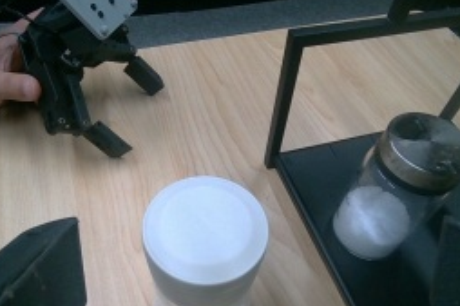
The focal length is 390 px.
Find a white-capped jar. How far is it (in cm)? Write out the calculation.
Location: (203, 227)
Opposite edges: (151, 271), (256, 271)
Apparent size = 256 - 151 = 105 px
True size ≈ 4.5 cm
Distance = focal length · true size / apparent size = 390 · 4.5 / 105 = 16.7 cm
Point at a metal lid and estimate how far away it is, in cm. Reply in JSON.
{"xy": [422, 147], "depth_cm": 23.4}
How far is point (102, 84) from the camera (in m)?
0.425
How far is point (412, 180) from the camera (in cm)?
23.2
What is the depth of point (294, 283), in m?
0.304
